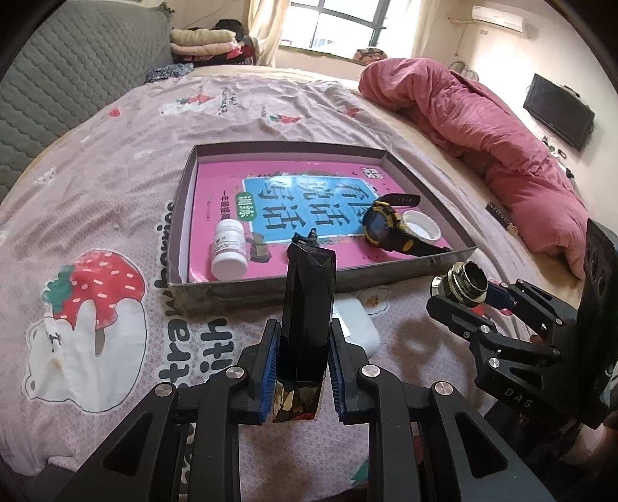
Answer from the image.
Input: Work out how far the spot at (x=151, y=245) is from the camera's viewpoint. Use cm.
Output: 18.9 cm
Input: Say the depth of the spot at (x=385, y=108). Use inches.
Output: 33.7 in
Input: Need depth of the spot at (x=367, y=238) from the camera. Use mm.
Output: 237 mm
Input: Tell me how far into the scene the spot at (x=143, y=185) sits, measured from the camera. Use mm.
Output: 230 mm
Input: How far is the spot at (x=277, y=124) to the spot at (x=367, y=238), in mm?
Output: 339 mm
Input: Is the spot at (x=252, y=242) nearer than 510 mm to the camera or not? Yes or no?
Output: yes
